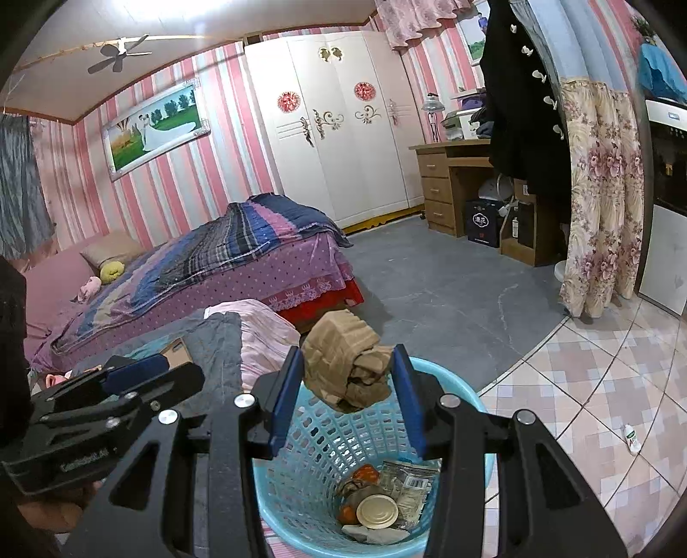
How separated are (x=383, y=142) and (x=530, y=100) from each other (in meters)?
1.776

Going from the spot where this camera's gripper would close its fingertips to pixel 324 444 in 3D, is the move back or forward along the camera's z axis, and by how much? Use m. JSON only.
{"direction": "forward", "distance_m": 0.204}

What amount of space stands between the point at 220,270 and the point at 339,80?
7.132ft

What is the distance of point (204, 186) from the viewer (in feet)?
8.086

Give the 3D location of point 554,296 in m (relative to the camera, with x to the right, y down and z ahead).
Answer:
(1.016, 0.070, 0.984)

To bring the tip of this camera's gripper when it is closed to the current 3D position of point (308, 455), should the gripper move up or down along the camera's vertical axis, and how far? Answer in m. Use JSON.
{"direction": "down", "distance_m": 0.201}

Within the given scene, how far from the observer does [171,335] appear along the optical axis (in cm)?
49.7

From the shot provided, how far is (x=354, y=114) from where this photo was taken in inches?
84.72

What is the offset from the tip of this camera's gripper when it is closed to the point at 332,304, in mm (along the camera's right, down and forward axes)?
(-56, 61, 1037)

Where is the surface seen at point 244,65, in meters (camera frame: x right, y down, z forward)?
(-1.119, -2.418, 2.062)

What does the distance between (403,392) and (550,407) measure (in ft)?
2.766

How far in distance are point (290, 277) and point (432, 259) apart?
1020 mm

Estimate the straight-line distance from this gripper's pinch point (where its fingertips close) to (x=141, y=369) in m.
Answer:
0.152

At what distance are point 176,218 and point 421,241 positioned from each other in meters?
2.548

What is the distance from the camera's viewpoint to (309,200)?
231.9 cm

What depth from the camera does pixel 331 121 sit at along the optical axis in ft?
6.937

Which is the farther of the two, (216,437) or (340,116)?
(340,116)

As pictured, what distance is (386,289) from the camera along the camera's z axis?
146.6 centimetres

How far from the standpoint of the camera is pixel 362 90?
2.080m

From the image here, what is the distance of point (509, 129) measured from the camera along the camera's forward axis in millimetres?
901

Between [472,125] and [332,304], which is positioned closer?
[332,304]

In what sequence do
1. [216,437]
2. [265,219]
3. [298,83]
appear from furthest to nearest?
1. [298,83]
2. [265,219]
3. [216,437]

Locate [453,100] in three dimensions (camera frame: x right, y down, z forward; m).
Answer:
(0.990, -1.646, 1.839)

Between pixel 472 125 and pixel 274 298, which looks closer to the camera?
pixel 274 298

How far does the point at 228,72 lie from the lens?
6.682 ft

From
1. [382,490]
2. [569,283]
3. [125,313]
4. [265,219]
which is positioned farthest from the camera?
[265,219]

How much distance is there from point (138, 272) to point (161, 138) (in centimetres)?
182.9
